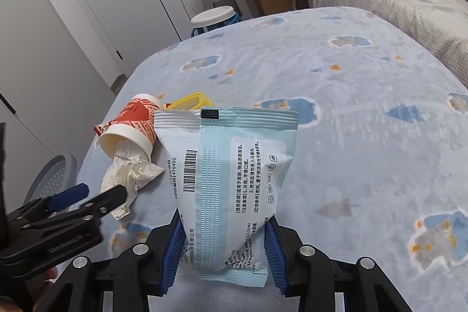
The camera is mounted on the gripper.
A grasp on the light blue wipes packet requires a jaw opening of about 0.040 m.
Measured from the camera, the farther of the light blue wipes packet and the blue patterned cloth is the blue patterned cloth.
